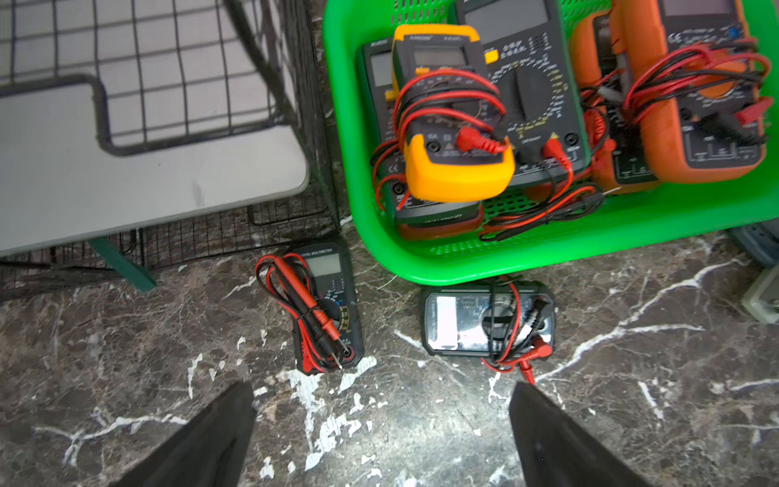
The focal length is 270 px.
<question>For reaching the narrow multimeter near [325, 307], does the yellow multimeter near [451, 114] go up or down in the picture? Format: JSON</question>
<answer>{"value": "down"}</answer>
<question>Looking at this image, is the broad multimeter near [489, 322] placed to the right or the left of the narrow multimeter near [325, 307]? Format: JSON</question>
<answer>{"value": "right"}</answer>
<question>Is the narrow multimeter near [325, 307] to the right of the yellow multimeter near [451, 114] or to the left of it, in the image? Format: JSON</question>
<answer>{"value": "left"}</answer>
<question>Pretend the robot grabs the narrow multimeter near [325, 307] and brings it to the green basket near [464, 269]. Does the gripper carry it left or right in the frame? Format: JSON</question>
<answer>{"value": "right"}</answer>
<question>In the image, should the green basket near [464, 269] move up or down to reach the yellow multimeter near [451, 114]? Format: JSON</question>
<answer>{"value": "up"}</answer>
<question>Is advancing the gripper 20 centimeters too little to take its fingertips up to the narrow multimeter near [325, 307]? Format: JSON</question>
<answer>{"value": false}</answer>
